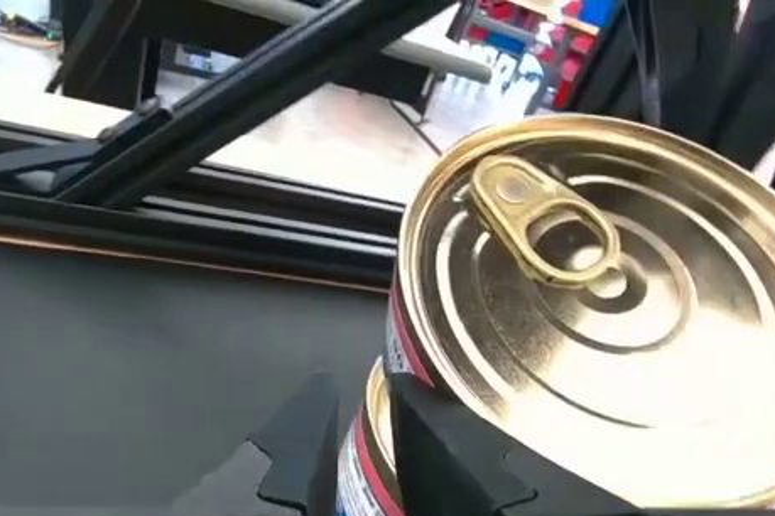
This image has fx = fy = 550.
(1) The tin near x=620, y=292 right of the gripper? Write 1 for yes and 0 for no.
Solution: 1
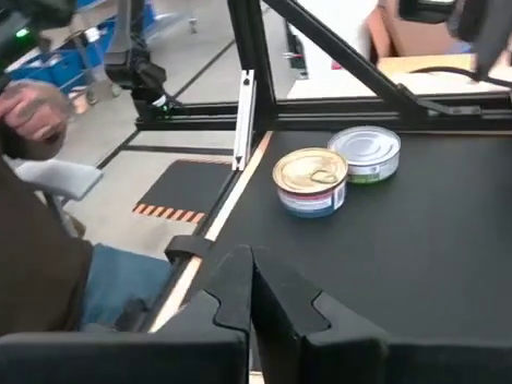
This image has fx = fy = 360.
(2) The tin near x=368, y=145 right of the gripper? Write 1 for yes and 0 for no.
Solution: 1
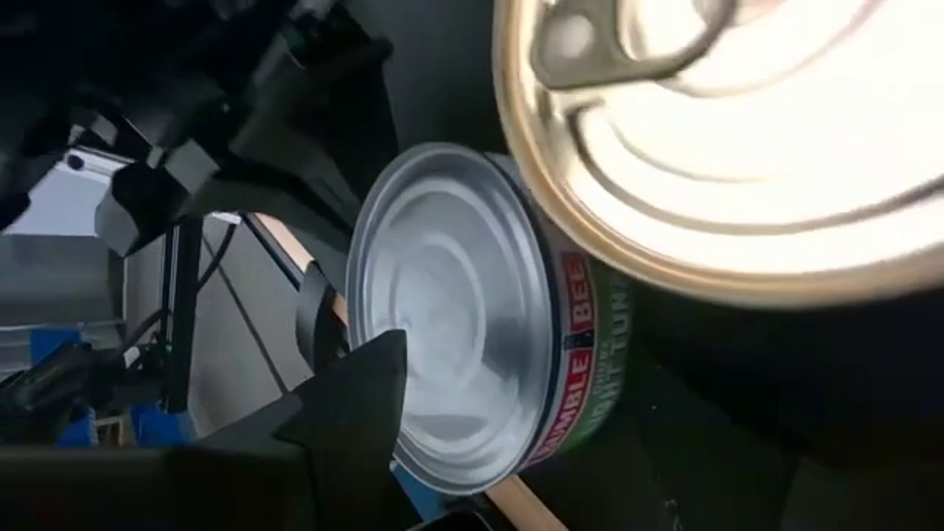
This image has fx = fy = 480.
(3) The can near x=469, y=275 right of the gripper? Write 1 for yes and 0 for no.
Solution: 0
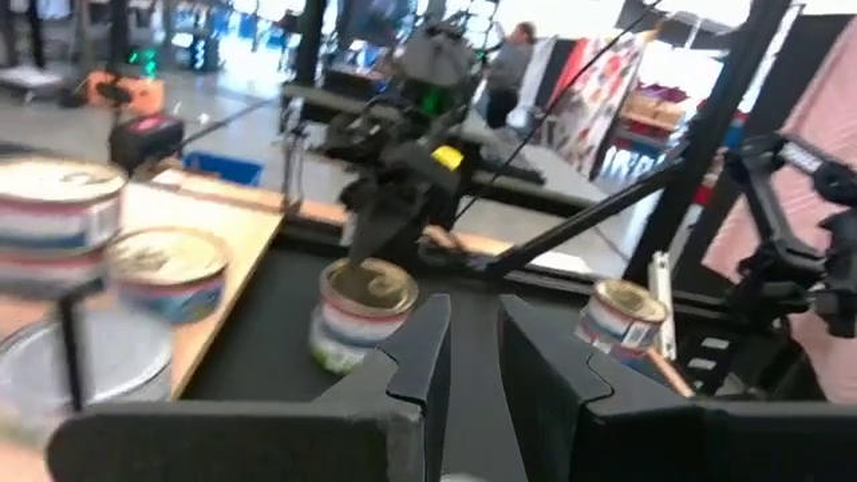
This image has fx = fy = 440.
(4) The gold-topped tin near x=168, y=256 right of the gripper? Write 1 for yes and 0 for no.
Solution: 0
